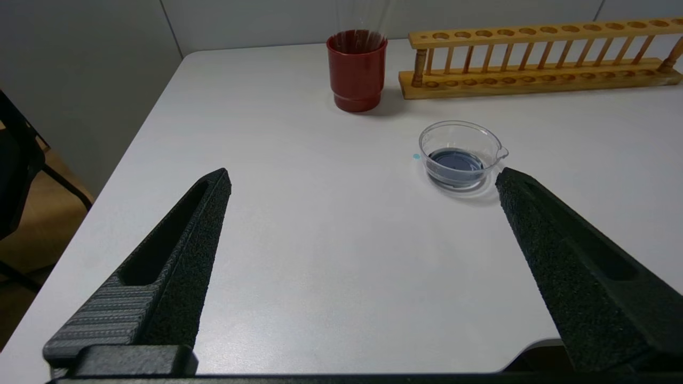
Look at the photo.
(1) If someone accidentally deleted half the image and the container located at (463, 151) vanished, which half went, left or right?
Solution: right
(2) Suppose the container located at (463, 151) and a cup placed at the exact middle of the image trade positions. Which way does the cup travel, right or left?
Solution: right
